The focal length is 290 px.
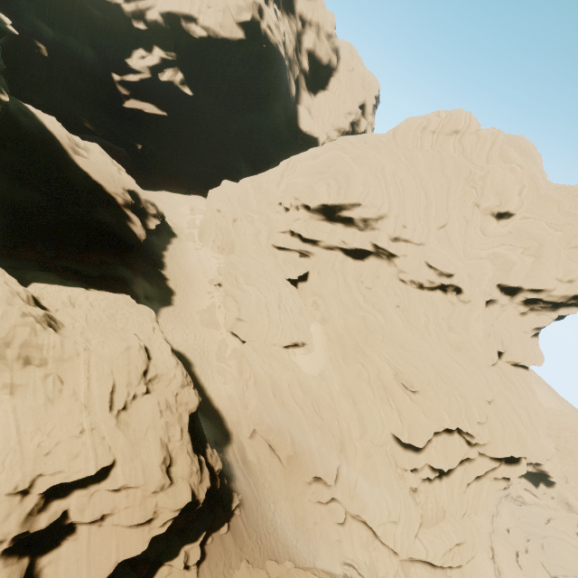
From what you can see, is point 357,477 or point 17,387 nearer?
point 17,387

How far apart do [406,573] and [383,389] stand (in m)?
16.6

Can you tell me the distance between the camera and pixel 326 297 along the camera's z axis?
35875 millimetres

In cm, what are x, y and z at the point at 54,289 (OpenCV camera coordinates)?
(-1509, 3, 1861)

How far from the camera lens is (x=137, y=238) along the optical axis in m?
30.4

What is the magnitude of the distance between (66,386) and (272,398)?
16.8 meters

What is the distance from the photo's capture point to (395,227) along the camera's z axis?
3462cm

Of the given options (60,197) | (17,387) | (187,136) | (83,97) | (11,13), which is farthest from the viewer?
(187,136)

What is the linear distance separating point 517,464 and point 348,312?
24.7 m

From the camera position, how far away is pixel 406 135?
40.1 meters

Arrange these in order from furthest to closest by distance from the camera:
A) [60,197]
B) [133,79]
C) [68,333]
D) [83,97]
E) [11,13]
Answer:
[133,79]
[83,97]
[11,13]
[60,197]
[68,333]

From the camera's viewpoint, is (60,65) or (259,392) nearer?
(259,392)

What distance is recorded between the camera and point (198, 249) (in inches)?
1626

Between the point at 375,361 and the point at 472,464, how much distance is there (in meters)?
15.0

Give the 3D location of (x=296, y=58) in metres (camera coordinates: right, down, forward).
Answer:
(2.11, -63.43, 79.44)

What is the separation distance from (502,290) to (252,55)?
61.7m

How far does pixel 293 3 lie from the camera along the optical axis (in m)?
75.3

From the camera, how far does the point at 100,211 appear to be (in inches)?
1085

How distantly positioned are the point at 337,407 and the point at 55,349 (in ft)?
74.3

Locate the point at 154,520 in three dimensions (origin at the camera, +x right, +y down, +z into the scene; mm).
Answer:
(-6475, 11184, 13953)

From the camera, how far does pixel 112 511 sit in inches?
503

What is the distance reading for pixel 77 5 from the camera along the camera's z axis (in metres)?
44.1

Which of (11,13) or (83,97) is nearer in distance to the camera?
(11,13)
